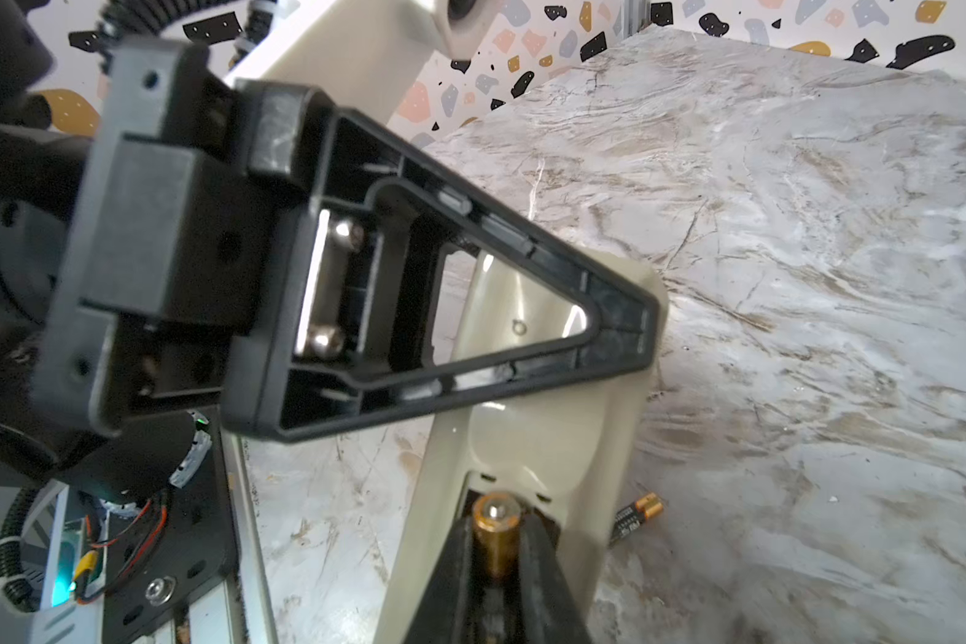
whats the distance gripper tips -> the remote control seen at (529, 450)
21 mm

